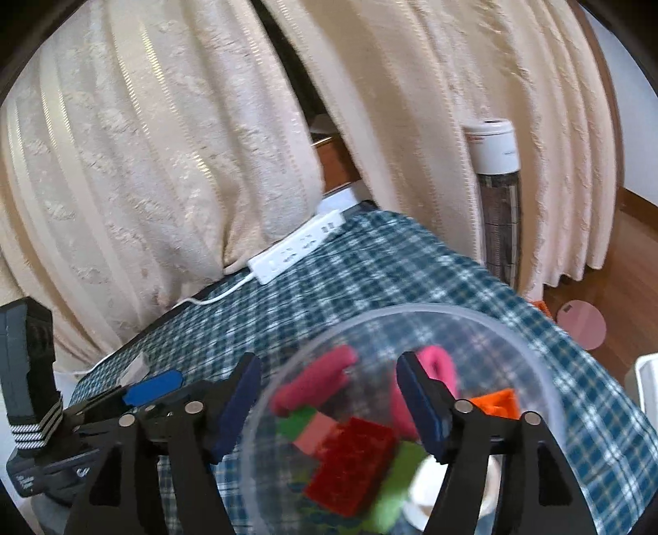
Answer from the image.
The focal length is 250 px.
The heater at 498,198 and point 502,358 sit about 41 cm from each other.
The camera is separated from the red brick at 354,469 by 12 cm.
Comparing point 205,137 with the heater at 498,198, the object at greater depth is the heater at 498,198.
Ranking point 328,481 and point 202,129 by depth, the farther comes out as point 202,129.
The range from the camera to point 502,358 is 16 cm.
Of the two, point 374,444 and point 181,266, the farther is point 181,266.
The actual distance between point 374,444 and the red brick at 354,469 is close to 2 cm.
